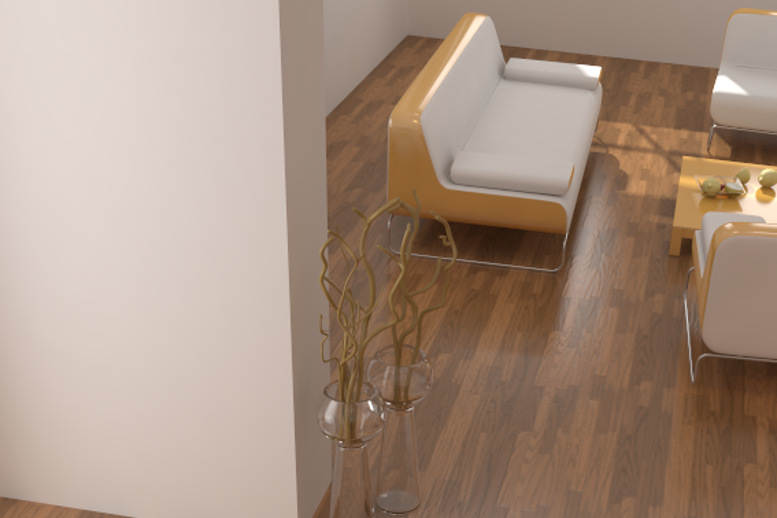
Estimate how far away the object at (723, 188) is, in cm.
606.7
